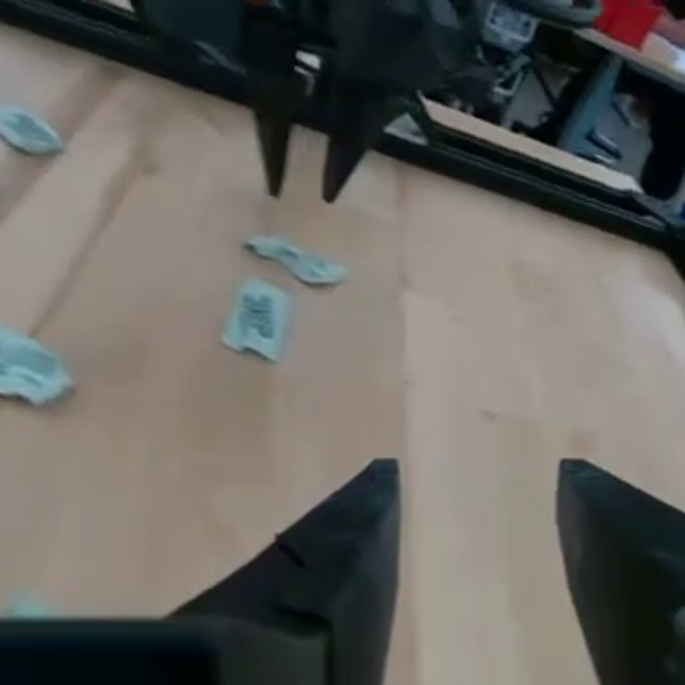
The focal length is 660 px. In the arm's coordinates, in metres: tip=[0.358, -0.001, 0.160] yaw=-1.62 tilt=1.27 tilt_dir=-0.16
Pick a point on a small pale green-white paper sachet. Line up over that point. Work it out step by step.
Small pale green-white paper sachet: at (260, 313)
Where the gripper would land: below the picture
Error right in the picture ≈ -0.047 m
Error up in the picture ≈ 0.241 m
Picture right, in the arm's axes = (cos(yaw), sin(yaw)) = (cos(-1.62), sin(-1.62)) = (-0.049, -0.999)
Picture up, in the arm's axes = (-sin(yaw), cos(yaw)) = (0.999, -0.049)
Move = error right × picture right + error up × picture up = -0.047 × (-0.049, -0.999) + 0.241 × (0.999, -0.049) = (0.243, 0.035) m
Target = tip + move = (0.358, -0.001) + (0.243, 0.035) = (0.601, 0.034) m
Distance to move = √(0.243² + 0.035²) = 0.246 m
Already lined up (within 0.02 m)? 0.246 ≥ 0.02, so no
